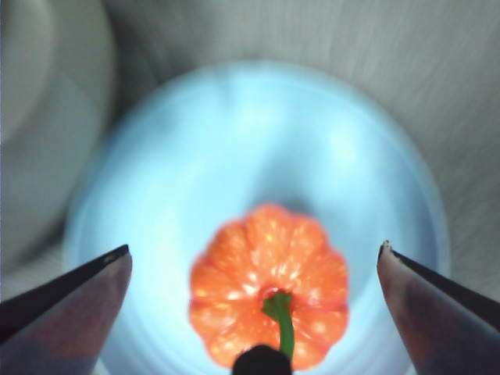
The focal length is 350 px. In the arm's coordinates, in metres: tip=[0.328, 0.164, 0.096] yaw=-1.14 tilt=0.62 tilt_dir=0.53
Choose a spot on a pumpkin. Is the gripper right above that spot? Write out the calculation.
Pumpkin: at (268, 286)
Going straight down, the gripper lands at: (258, 257)
Offset right in the picture ≈ 0.004 m
Offset up in the picture ≈ -0.012 m
Picture right, in the arm's axes = (cos(yaw), sin(yaw)) = (cos(-1.14), sin(-1.14)) = (0.418, -0.909)
Picture up, in the arm's axes = (-sin(yaw), cos(yaw)) = (0.909, 0.418)
Move = offset right × picture right + offset up × picture up = 0.004 × (0.418, -0.909) + (-0.012) × (0.909, 0.418) = (-0.009, -0.009) m
Goal = tip + move = (0.328, 0.164) + (-0.009, -0.009) = (0.319, 0.155) m
Distance to move = √((-0.009)² + (-0.009)²) = 0.013 m
Lined up (within 0.02 m)? 0.013 < 0.02, so yes
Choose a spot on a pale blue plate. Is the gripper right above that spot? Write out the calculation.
Pale blue plate: at (233, 141)
Going straight down, the gripper lands at: (258, 257)
Offset right in the picture ≈ -0.020 m
Offset up in the picture ≈ 0.074 m
Picture right, in the arm's axes = (cos(yaw), sin(yaw)) = (cos(-1.14), sin(-1.14)) = (0.418, -0.909)
Picture up, in the arm's axes = (-sin(yaw), cos(yaw)) = (0.909, 0.418)
Move = offset right × picture right + offset up × picture up = -0.020 × (0.418, -0.909) + 0.074 × (0.909, 0.418) = (0.059, 0.049) m
Goal = tip + move = (0.328, 0.164) + (0.059, 0.049) = (0.387, 0.213) m
Distance to move = √(0.059² + 0.049²) = 0.077 m
Lined up (within 0.02 m)? 0.077 ≥ 0.02, so no
